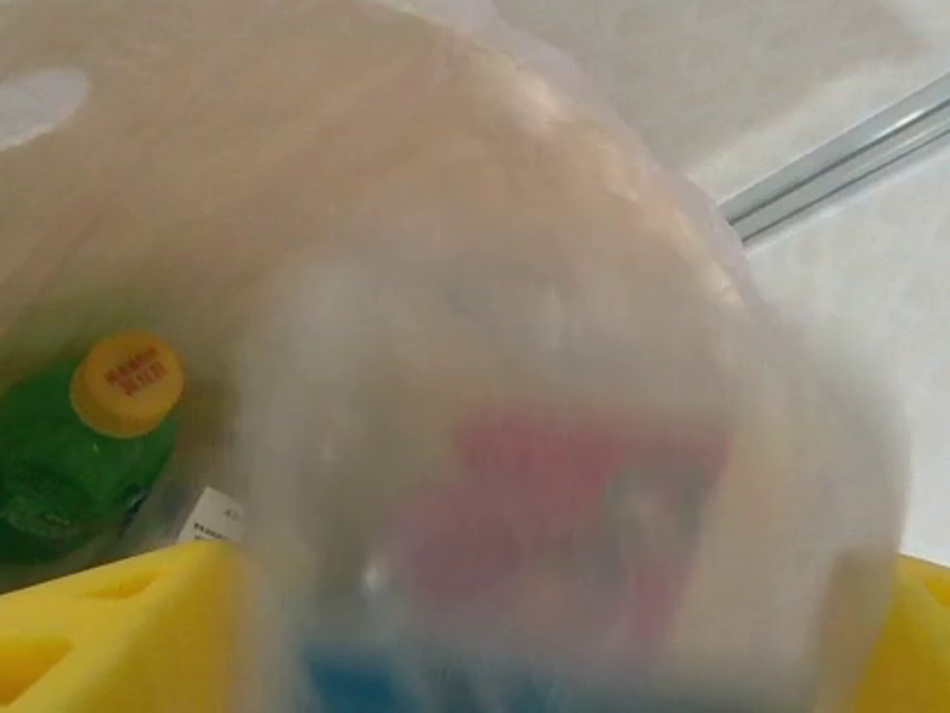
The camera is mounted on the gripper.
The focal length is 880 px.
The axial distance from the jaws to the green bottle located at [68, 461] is sixteen centimetres.
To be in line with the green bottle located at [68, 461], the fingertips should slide sixteen centimetres to the left.
